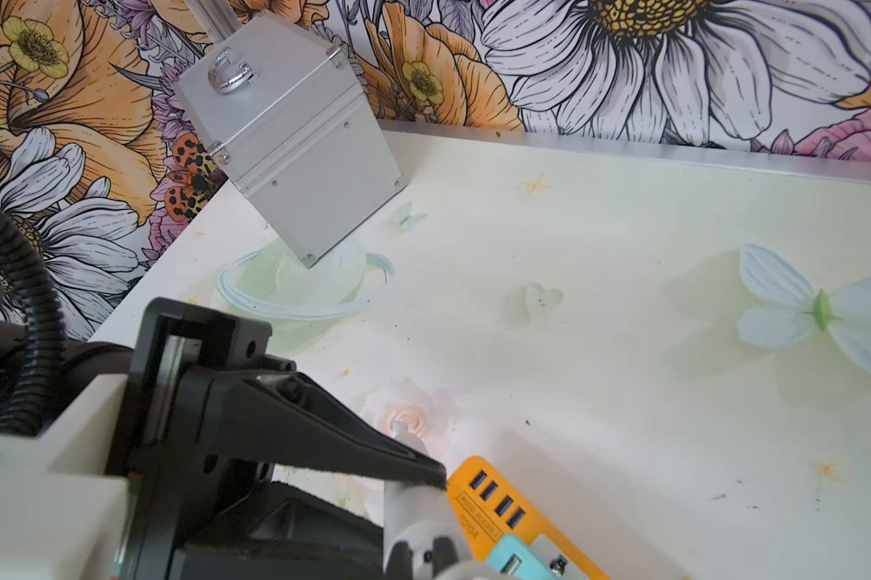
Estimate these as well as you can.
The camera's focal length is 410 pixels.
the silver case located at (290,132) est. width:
15.6 centimeters.
